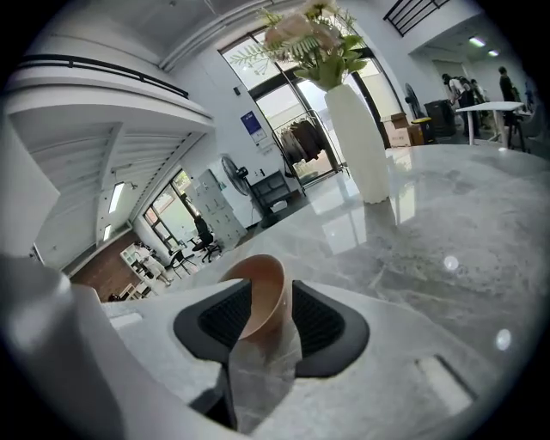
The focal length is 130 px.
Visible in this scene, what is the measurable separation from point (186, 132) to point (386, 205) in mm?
3618

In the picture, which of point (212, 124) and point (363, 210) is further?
point (212, 124)

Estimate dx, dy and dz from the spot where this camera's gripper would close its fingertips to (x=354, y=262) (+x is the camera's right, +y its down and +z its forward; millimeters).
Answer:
(114, 6, 40)

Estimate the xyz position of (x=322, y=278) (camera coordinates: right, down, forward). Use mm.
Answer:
(67, 82, 155)

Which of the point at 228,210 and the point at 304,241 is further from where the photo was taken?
the point at 228,210

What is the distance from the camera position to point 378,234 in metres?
0.157

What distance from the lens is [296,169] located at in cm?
288.6

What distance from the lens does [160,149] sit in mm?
2205

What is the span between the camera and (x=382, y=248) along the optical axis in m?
0.135

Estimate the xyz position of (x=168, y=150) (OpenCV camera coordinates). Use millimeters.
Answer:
(-2504, -1610, 2482)

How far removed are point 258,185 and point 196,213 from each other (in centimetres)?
251.7

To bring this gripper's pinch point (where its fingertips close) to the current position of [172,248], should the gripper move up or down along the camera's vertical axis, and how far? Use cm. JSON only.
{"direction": "down", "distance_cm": 127.0}

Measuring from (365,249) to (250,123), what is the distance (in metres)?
3.067

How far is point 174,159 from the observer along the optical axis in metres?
2.770

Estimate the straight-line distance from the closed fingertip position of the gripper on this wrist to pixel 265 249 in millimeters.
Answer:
178

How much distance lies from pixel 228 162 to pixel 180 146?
1.889m

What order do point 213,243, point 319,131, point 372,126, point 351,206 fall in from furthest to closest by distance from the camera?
point 213,243
point 319,131
point 351,206
point 372,126

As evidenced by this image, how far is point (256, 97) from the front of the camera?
228.5 cm

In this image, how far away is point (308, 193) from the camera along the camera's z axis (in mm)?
2701

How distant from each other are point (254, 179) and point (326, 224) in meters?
2.783

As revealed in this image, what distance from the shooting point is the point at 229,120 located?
7.845ft

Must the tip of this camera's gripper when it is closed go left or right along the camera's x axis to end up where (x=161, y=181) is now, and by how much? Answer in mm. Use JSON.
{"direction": "left", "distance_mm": 3280}

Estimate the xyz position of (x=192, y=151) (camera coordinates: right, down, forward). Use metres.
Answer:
(-1.971, -1.616, 2.739)

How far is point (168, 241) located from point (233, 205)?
3914mm

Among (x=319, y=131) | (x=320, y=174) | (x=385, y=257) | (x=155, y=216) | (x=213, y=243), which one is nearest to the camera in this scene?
(x=385, y=257)

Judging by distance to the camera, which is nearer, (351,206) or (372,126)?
(372,126)

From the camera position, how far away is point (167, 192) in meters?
3.575
